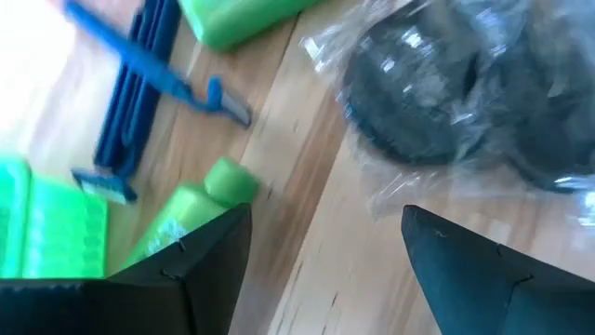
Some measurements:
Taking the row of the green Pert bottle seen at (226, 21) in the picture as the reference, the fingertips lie below it.
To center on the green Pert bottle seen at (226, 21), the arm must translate left.
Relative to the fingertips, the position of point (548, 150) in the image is higher.
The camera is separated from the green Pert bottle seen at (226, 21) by 14.2 cm.
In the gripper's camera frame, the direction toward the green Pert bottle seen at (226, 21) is up.
